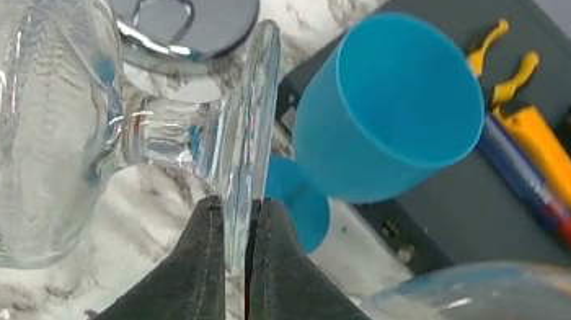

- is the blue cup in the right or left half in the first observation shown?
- right
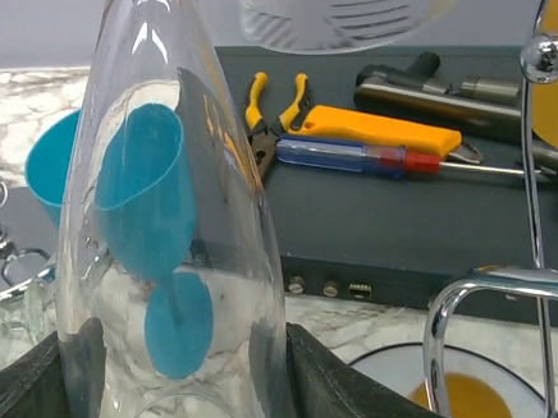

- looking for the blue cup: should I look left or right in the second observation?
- left
